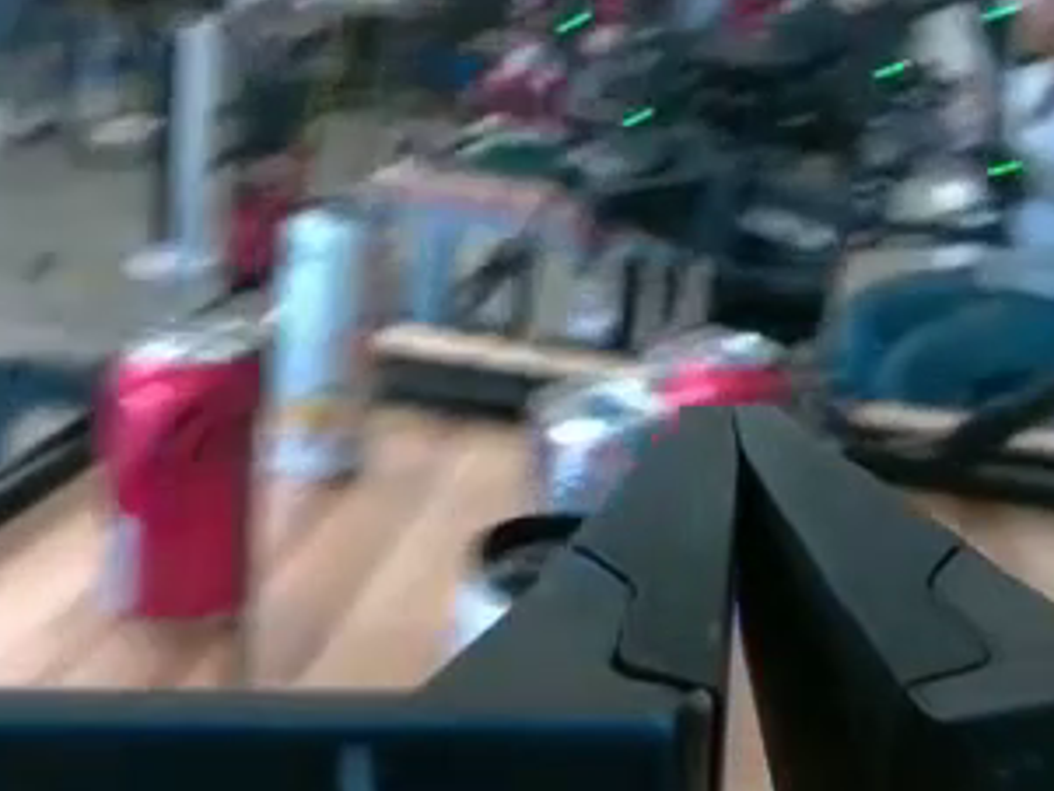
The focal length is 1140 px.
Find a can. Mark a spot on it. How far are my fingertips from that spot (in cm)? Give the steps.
Where the fingertips would meet: at (736, 461), depth ≈ 11.0 cm
Can: at (176, 407), depth ≈ 45.9 cm
Ahead = object depth - fingertip depth = 45.9 - 11.0 = 34.9 cm
Right of the fingertips ≈ -19.4 cm
Down from the fingertips ≈ 4.0 cm
Straight-line distance = √(ahead² + right² + down²) = √(34.9² + (-19.4)² + 4.0²) = 40.1 cm
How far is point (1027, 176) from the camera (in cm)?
182.4
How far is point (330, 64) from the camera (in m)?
4.301
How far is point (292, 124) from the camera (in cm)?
434.2
